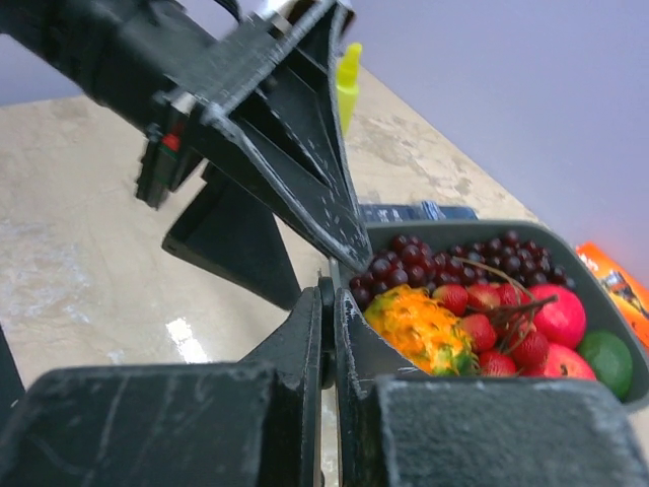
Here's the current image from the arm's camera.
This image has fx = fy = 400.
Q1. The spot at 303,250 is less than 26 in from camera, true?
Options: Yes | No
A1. Yes

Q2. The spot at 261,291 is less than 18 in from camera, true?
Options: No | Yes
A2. Yes

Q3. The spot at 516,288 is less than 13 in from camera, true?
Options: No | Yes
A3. No

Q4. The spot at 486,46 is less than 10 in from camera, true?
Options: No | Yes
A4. No

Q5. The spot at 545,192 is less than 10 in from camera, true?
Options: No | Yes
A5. No

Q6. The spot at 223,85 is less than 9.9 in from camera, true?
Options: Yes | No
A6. Yes

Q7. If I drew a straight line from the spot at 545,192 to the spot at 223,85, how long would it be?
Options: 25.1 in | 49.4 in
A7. 25.1 in

